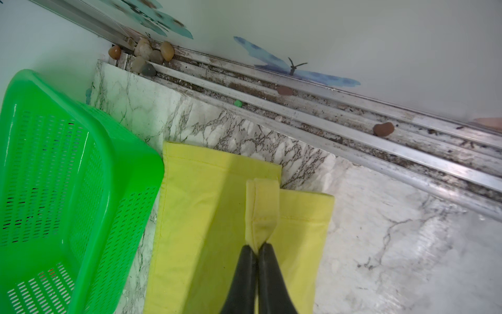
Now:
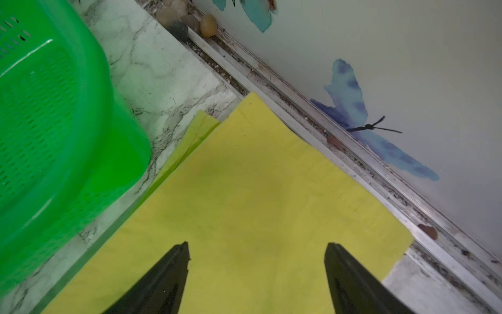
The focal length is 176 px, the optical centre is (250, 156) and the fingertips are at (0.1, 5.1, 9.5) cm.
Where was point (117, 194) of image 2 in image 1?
[154, 190]
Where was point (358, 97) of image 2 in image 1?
[266, 52]
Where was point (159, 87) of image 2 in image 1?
[151, 117]
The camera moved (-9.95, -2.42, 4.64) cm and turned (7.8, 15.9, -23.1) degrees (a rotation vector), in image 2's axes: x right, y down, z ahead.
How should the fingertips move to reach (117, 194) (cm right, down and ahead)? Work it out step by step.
Same point in image 1: (154, 190)
Lens distortion: small
Corrected for the turn = (154, 190) rotated by (-7.8, -15.9, 23.1) degrees = (61, 163)
Parallax in x = 61 - 117 = -56 px
Pixels from centre = 61 - 250 = -189 px
Depth = (focal length · move right - pixels from centre · move ahead) / parallax = (176 · (-9.95) - (-189) · 4.64) / (-56) = (-1751.2 - (-876.96)) / (-56) = -874.24 / (-56) = 15.6 cm
Right of the camera ≈ -11.9 cm
Down from the camera ≈ 3.2 cm
From the fingertips = (right, down, depth) - fingertips = (-11.9, 3.2, 15.6) - (0.1, 5.1, 9.5) = (-12.0, -1.9, 6.1) cm
Between the fingers? no
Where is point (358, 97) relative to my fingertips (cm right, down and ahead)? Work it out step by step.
Same point in image 1: (266, 52)
Lens distortion: small
Corrected for the turn = (266, 52) rotated by (-7.8, -15.9, 23.1) degrees = (251, 87)
Parallax in x = 251 - 358 = -107 px
Pixels from centre = 251 - 250 = 1 px
Depth = (focal length · move right - pixels from centre · move ahead) / parallax = (176 · (-9.95) - 1 · 4.64) / (-107) = (-1751.2 - 4.64) / (-107) = -1755.84 / (-107) = 16.4 cm
Right of the camera ≈ 10.0 cm
Down from the camera ≈ -5.1 cm
From the fingertips = (right, down, depth) - fingertips = (10.0, -5.1, 16.4) - (0.1, 5.1, 9.5) = (9.9, -10.2, 6.9) cm
Between the fingers? no
